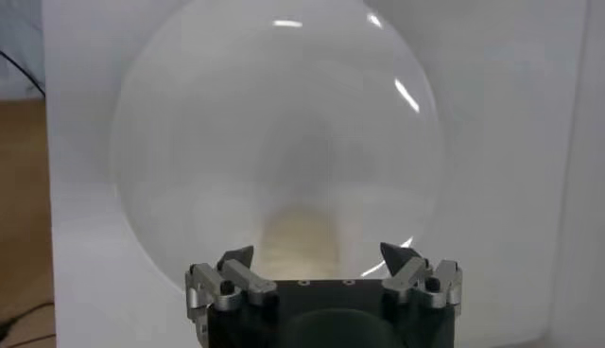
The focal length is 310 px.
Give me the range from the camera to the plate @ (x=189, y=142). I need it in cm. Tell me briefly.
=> The plate @ (x=189, y=142) sits about 28.3 centimeters away.
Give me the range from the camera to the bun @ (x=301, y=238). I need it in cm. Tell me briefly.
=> The bun @ (x=301, y=238) sits about 32.0 centimeters away.
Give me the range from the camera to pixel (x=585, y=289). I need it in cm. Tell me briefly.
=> Pixel (x=585, y=289) sits about 39.9 centimeters away.
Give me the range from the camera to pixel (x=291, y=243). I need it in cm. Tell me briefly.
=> Pixel (x=291, y=243) sits about 31.8 centimeters away.
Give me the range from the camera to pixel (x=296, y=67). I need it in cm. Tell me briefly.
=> Pixel (x=296, y=67) sits about 29.7 centimeters away.
